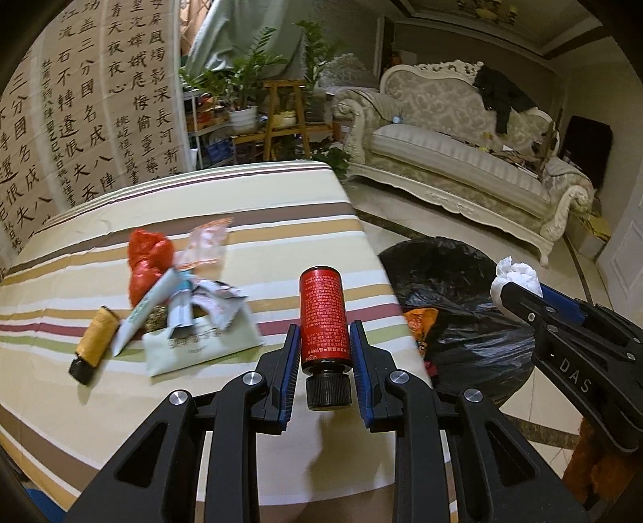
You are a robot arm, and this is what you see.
To grasp the red bottle at pixel (326, 362), what opening width is needed? Reply in plain English.

Around 0.8 inches, I'd say.

Which one is farther, camera-wise: the red plastic bag at pixel (150, 251) or the red bottle at pixel (326, 362)? Reply in plain English.

The red plastic bag is further.

What's the z-distance of the white tube at pixel (170, 280) from the camera? Reply in plain English.

About 6.2 inches.

